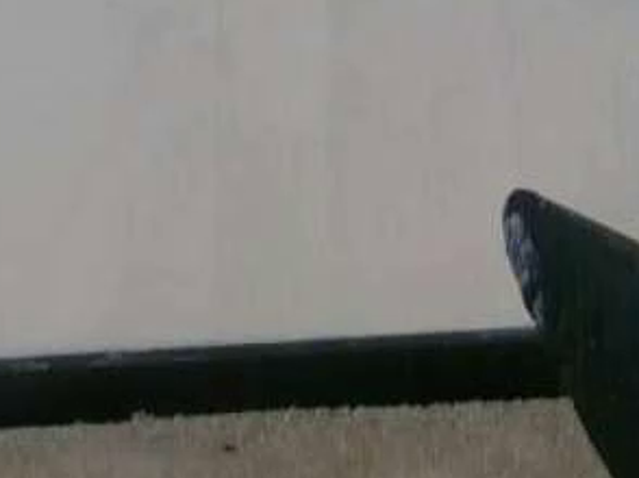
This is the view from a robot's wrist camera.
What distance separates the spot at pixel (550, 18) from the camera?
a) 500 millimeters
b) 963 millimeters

a

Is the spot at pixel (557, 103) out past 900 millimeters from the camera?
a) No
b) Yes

a

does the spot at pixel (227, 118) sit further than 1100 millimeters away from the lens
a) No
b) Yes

a

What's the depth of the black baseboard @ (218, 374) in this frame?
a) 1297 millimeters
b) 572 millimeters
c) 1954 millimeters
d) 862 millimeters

b

